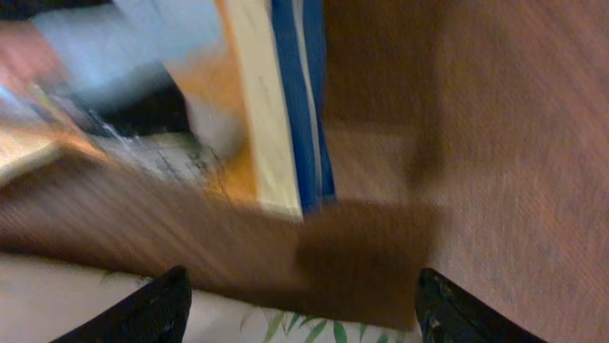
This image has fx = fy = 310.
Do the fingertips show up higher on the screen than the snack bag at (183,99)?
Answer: no
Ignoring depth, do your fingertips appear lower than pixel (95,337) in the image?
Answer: no
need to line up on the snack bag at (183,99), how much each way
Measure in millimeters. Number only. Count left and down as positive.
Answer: (23, -59)
